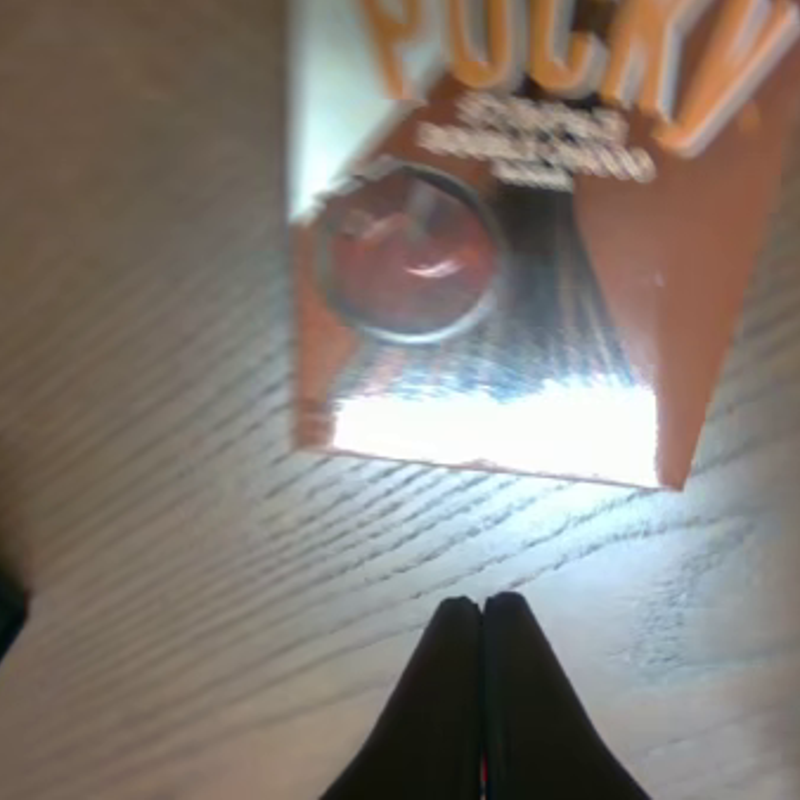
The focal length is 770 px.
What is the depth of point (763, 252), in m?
0.149
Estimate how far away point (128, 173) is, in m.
0.143
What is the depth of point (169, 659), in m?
0.207
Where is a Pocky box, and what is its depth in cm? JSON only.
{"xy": [550, 91], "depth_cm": 11.2}
